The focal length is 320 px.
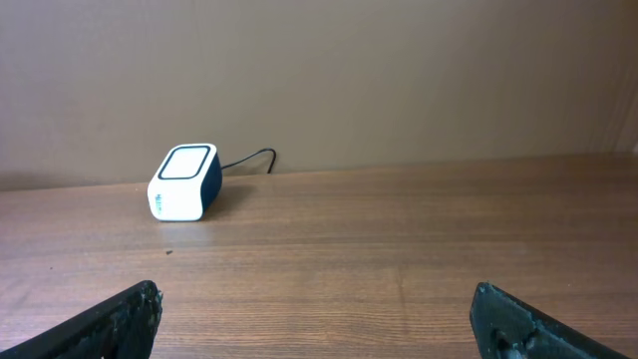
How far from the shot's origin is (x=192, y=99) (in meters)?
0.601

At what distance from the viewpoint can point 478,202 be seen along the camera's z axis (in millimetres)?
484

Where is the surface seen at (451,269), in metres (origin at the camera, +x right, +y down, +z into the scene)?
(0.152, 0.103, 0.363)

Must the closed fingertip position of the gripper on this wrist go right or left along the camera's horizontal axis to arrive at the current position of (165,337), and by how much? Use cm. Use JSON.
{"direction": "left", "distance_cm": 14.6}

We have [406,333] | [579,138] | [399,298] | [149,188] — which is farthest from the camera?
[579,138]

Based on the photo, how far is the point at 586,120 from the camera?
1.903 feet

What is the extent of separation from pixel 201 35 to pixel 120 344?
1.876 feet

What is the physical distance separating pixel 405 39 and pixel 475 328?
0.533m

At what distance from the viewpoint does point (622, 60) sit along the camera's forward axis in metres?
0.535

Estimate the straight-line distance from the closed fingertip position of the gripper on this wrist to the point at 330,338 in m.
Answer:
0.232

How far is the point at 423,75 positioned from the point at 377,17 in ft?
0.411

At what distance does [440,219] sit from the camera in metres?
0.454

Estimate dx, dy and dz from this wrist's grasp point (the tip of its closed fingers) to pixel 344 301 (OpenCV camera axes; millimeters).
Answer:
(30, 93, 241)

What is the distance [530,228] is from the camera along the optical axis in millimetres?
418

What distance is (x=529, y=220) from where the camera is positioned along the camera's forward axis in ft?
1.425

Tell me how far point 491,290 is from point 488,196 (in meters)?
0.466

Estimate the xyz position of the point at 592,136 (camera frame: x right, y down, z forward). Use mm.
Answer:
(512, -78, 592)

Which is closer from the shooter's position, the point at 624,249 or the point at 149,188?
the point at 624,249

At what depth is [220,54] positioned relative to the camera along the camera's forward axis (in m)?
0.563

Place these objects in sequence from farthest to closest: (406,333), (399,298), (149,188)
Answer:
(149,188), (399,298), (406,333)

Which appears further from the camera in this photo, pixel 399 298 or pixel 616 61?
pixel 616 61

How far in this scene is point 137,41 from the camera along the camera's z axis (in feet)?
1.839

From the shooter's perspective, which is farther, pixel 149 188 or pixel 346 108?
pixel 346 108

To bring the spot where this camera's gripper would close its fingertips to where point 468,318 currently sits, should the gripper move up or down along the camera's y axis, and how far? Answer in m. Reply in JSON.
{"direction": "down", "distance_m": 0.097}

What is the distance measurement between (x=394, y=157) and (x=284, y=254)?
0.320 metres

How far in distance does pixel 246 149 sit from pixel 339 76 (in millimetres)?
226

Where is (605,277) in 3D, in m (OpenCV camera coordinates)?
(0.302, 0.103, 0.334)
